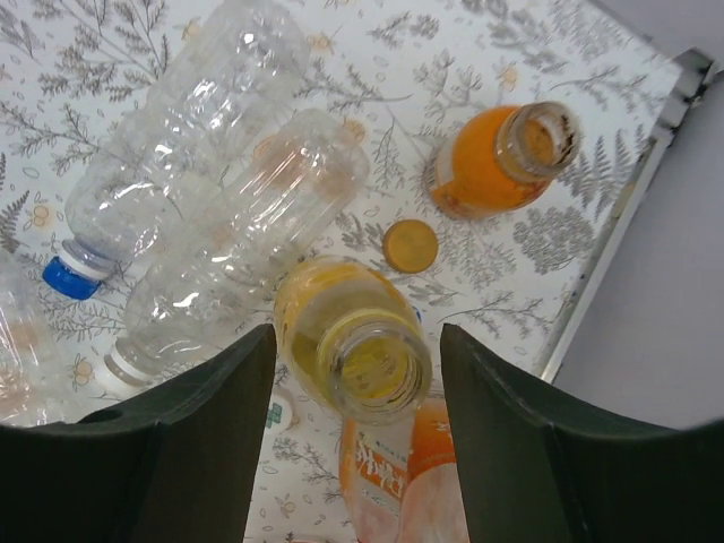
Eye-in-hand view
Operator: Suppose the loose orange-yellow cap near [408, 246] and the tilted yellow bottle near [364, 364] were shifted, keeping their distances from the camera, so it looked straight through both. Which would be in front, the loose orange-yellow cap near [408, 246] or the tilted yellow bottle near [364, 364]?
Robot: the tilted yellow bottle
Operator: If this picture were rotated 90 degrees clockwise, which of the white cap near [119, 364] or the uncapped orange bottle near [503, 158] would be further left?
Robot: the white cap
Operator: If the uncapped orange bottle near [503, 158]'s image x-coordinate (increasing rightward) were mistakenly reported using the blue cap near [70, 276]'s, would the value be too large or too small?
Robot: too small
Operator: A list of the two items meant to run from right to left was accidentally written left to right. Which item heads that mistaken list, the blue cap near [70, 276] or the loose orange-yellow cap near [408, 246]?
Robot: the blue cap
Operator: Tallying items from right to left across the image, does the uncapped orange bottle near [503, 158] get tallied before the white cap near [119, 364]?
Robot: yes
